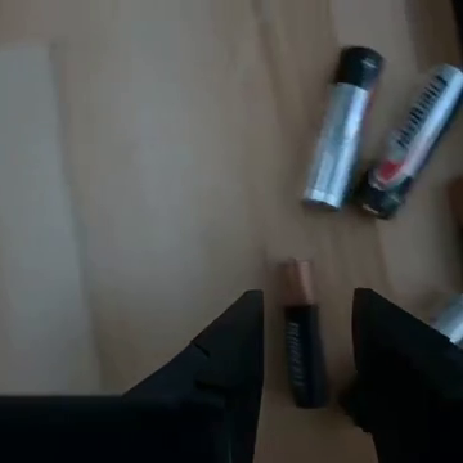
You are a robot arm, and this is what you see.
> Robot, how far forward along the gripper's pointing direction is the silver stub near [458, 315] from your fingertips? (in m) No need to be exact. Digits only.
0.01
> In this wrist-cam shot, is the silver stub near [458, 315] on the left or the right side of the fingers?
right
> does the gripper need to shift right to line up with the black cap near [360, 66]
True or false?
true
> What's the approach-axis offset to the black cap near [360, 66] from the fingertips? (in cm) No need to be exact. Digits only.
4
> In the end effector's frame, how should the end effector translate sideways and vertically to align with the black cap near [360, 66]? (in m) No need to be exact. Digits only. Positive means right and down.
[0.02, -0.06]
